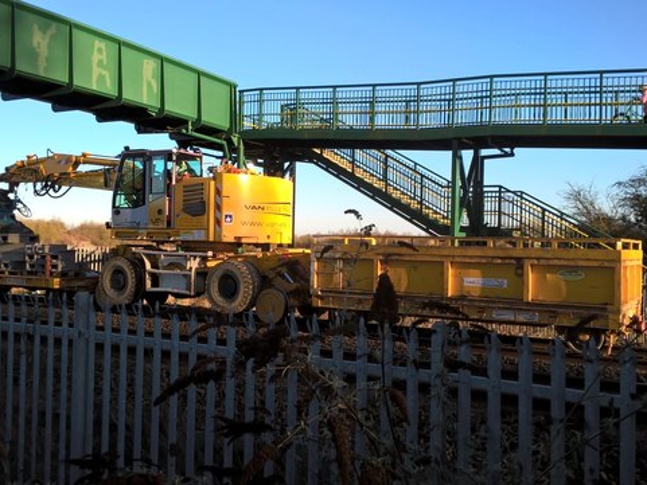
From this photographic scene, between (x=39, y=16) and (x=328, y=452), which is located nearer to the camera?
(x=328, y=452)

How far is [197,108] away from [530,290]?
14902 mm

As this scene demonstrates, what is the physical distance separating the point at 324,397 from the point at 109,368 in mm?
3023

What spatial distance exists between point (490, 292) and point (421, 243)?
1.64 metres

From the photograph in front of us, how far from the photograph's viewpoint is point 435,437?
12.4 feet

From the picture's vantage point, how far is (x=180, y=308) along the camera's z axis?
14602mm

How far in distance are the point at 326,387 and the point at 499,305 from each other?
8.36m

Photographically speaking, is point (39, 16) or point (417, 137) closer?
point (39, 16)

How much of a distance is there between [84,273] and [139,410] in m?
14.4

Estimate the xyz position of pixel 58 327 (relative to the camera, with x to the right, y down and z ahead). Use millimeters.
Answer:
(-2171, 694, 5684)

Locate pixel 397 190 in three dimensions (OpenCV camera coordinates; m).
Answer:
(2.49, -1.77, 23.47)

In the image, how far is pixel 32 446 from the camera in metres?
5.58

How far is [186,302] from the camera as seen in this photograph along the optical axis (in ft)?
67.4

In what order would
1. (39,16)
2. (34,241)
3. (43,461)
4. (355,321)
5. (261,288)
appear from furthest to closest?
(34,241) > (39,16) > (261,288) > (43,461) > (355,321)

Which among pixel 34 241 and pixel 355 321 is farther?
pixel 34 241

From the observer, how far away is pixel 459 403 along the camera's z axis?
3969 mm

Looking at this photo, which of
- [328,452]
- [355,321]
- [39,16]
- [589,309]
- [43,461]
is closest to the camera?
[355,321]

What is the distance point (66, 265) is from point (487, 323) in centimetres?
1177

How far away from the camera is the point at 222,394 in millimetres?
5925

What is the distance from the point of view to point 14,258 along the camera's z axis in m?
19.2

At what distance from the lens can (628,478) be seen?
3.49 metres

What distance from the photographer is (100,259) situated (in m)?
22.8

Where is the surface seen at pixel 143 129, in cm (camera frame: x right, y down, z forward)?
(-598, -375, 2305)
